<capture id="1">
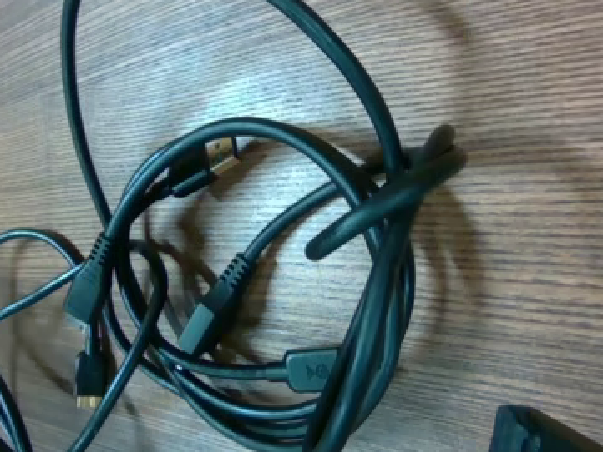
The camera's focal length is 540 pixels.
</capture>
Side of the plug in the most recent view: left.
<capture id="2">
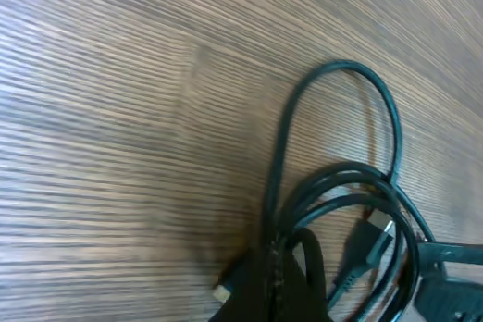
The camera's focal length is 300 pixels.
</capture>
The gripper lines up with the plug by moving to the right.
